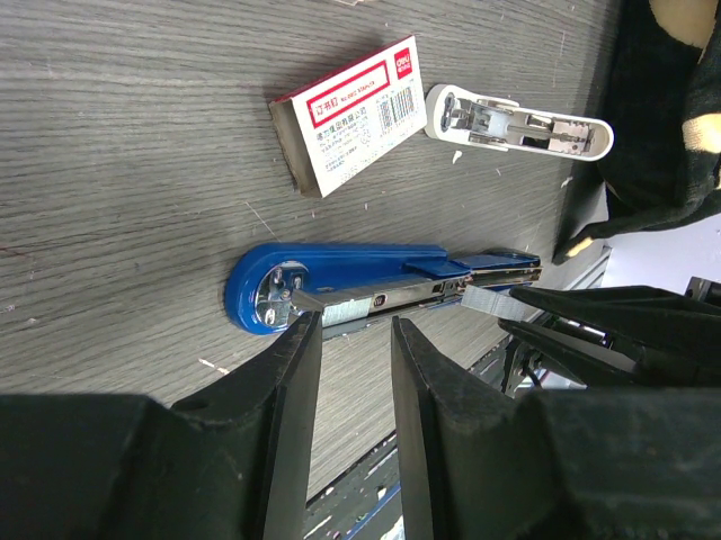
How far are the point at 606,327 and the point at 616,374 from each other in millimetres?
21

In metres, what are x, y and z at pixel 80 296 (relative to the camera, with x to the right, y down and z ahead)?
(-0.081, 0.007, 0.127)

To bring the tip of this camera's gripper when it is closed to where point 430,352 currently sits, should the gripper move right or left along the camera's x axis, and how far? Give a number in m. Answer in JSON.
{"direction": "right", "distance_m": 0.019}

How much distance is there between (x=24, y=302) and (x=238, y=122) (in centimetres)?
8.2

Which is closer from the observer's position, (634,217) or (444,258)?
(444,258)

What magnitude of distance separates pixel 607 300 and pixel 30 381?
25.1 cm

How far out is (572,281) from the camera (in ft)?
1.98

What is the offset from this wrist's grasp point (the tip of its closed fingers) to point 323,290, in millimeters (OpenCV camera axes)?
(-13, -9, 29)

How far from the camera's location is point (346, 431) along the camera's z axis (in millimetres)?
266

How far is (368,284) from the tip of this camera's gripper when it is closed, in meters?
0.05

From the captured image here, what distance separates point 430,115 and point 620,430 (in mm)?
207

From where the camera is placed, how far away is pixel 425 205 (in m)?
0.25

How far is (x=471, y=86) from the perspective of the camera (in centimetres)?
25.0

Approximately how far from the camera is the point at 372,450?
301 millimetres

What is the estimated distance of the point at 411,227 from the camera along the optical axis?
0.819 feet

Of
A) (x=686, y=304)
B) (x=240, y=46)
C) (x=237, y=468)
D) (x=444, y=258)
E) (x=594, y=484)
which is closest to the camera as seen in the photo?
(x=594, y=484)

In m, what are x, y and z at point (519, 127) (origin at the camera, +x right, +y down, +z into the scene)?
(0.092, -0.083, 0.253)

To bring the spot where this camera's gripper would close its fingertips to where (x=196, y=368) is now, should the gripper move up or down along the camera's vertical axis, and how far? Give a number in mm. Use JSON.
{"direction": "down", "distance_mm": 20}

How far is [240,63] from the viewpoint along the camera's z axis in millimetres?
141

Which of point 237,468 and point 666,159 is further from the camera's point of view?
point 666,159

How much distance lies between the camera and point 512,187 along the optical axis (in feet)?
1.12

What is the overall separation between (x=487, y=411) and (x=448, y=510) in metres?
0.02

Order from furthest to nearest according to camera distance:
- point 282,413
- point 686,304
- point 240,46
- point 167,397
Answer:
1. point 686,304
2. point 167,397
3. point 240,46
4. point 282,413

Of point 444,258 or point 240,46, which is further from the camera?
point 444,258

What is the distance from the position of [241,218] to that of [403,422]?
0.10 meters

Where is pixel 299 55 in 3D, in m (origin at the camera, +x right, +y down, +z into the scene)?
(-0.022, -0.077, 0.157)

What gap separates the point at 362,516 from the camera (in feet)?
1.04
